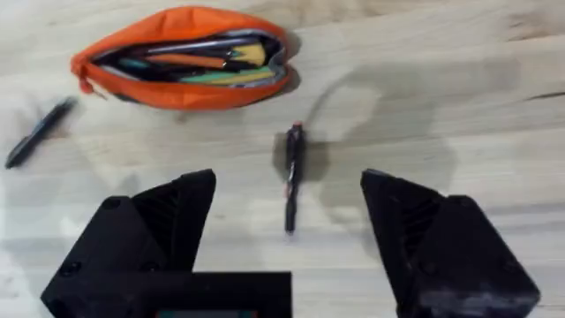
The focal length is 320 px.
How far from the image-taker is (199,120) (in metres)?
0.393

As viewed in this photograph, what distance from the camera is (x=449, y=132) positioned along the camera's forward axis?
0.343 metres

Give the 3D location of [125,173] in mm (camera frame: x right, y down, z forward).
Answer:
(-209, 25, 421)

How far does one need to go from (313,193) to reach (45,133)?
1.210ft

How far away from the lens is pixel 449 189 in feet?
1.149

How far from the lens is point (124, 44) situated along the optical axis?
30.7cm

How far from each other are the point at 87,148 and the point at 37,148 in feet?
0.259

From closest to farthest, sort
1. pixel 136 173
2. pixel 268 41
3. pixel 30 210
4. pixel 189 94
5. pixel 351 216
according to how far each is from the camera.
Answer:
pixel 189 94
pixel 268 41
pixel 351 216
pixel 136 173
pixel 30 210

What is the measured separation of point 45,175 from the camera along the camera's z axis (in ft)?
1.458

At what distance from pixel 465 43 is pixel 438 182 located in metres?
0.147

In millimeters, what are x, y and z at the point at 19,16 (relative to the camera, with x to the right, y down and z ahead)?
(-348, -181, 421)

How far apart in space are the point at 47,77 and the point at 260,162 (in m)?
0.309

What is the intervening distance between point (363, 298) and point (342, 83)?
25.3cm

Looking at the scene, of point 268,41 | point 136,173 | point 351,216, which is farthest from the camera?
point 136,173

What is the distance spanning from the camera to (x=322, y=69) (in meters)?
0.359

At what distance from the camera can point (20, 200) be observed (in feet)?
1.500

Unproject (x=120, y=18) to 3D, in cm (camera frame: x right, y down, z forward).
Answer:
(-20.4, -16.8, 39.6)

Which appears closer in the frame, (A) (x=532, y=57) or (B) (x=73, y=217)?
(A) (x=532, y=57)

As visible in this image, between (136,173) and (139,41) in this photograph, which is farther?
(136,173)

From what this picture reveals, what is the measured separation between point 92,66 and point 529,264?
1.597ft

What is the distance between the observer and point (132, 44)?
12.33 inches

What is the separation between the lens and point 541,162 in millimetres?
330

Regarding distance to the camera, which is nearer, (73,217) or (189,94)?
(189,94)
